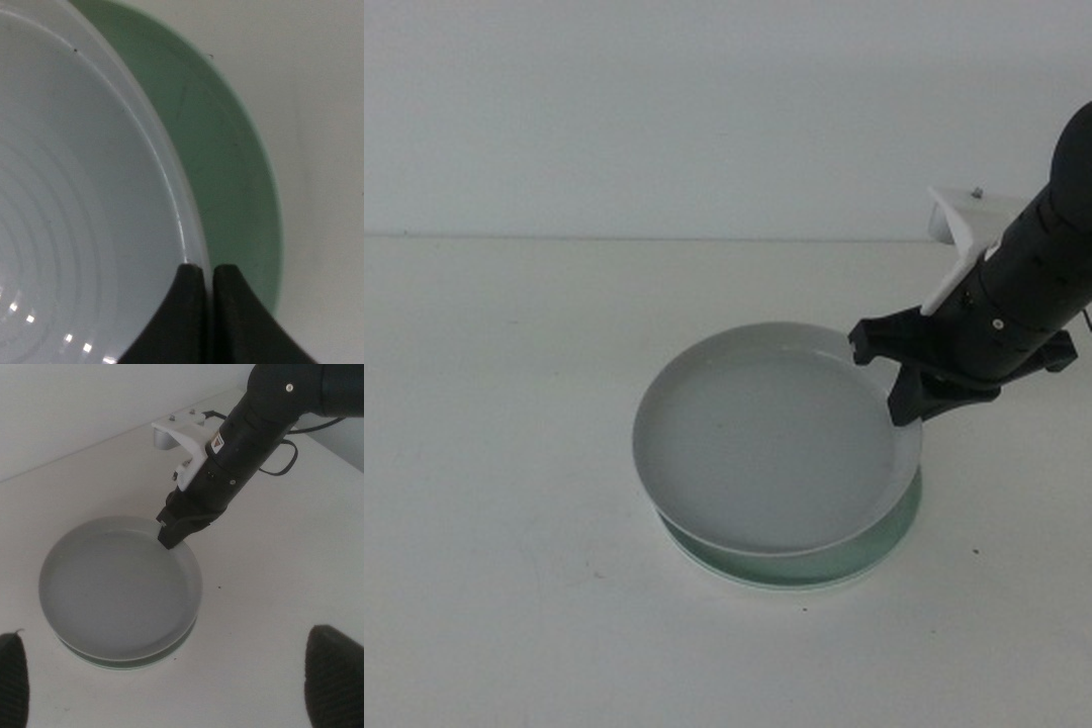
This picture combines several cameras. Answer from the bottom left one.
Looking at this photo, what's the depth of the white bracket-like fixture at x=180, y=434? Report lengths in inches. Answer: 18.4 in
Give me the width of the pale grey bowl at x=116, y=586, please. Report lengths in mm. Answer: 197 mm
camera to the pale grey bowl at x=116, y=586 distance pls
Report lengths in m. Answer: 0.575 m
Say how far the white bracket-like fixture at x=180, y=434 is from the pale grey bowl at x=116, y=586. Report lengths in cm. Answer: 21.1 cm
